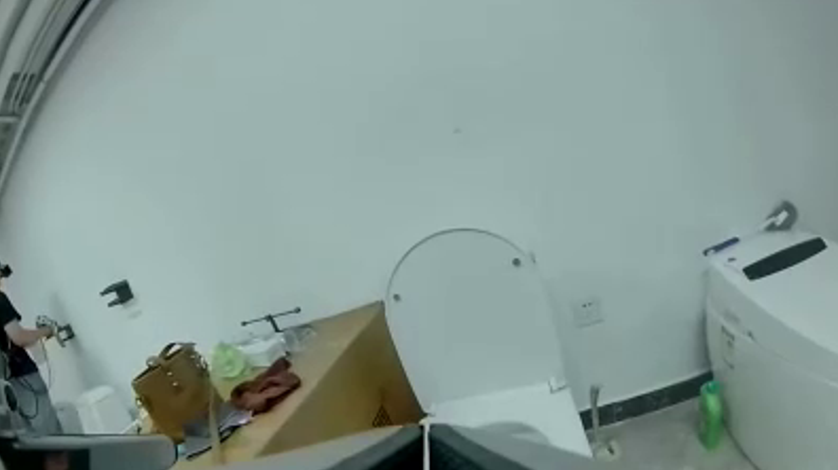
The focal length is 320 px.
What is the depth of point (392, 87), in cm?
82.1
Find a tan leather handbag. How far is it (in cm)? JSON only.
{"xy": [176, 392], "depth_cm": 52.4}
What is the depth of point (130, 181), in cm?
108.6
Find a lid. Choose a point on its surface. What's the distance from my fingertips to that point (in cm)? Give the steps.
Where the fingertips would meet: at (405, 414), depth ~ 10.7 cm
Lid: at (468, 312), depth ~ 68.5 cm
Forward = object depth - fingertip depth = 68.5 - 10.7 = 57.8 cm
Right of the fingertips ~ 10.1 cm
Down from the fingertips ~ 5.2 cm
Distance = sqrt(forward**2 + right**2 + down**2) = sqrt(57.8**2 + 10.1**2 + 5.2**2) = 58.9 cm
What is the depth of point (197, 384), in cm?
58.4
